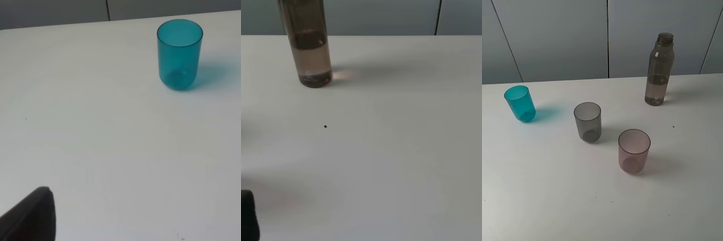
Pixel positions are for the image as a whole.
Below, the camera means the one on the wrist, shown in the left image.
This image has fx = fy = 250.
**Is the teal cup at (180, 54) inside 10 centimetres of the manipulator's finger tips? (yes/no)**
No.

